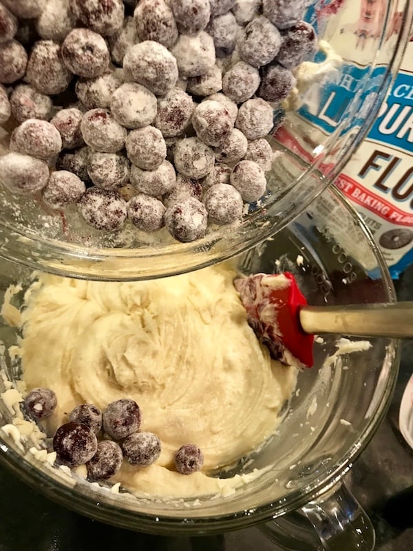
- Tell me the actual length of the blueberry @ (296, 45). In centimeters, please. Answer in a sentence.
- Measured along its longest side, the blueberry @ (296, 45) is about 1.8 cm.
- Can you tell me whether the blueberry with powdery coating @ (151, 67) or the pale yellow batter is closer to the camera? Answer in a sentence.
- Between the blueberry with powdery coating @ (151, 67) and the pale yellow batter, the one closer to the camera is the blueberry with powdery coating.
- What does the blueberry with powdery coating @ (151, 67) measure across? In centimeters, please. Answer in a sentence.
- The real width of the blueberry with powdery coating @ (151, 67) is roughly 1.9 cm.
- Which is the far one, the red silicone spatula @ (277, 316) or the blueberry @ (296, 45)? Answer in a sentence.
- Comparing how far the red silicone spatula @ (277, 316) and the blueberry @ (296, 45) are from the camera, the farther is the red silicone spatula.
